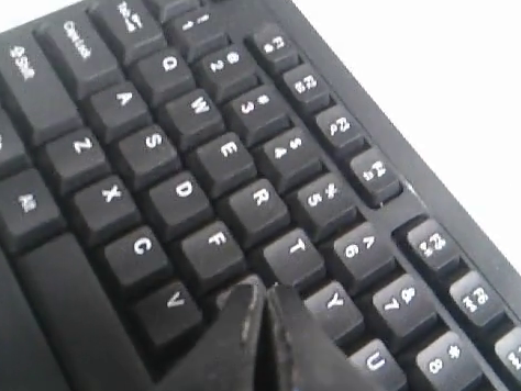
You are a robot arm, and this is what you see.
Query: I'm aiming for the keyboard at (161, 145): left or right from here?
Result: left
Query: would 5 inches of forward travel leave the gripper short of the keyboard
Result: No
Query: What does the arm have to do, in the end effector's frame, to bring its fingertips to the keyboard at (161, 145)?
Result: Left 1.2 inches; up 1.2 inches; forward 2.4 inches
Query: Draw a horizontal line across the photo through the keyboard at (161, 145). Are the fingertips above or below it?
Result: Below
